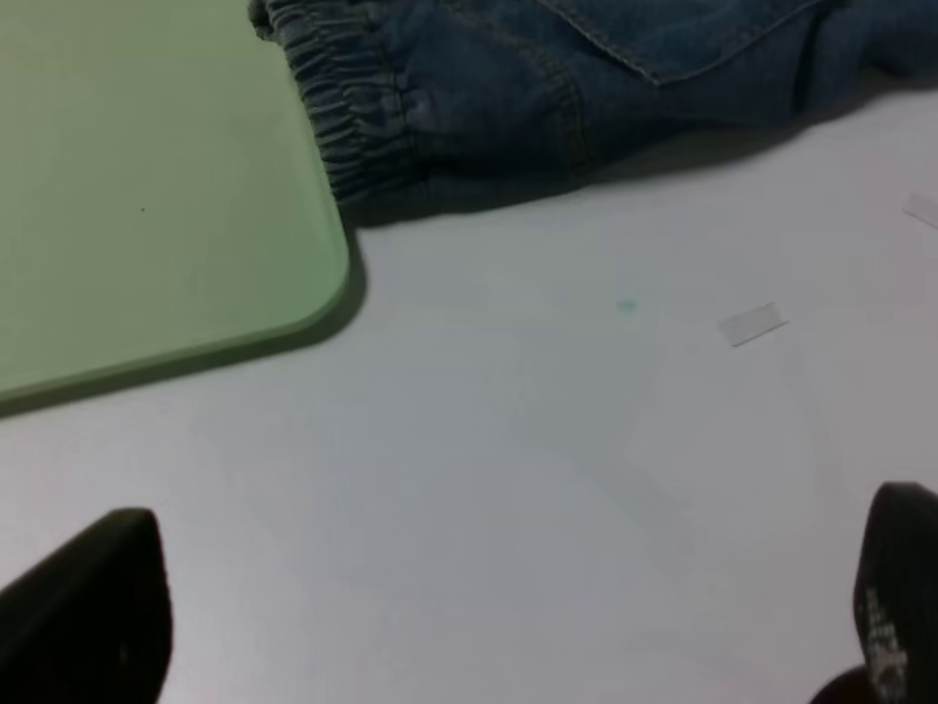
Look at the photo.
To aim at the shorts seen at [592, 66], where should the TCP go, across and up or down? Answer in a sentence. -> Shift 43 millimetres right and 29 millimetres up.
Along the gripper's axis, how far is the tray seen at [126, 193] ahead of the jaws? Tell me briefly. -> 257 millimetres forward.
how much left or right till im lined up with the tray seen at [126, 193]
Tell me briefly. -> Maybe 136 millimetres left.
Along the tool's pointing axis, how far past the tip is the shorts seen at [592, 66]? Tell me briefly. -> The shorts seen at [592, 66]: 267 millimetres.
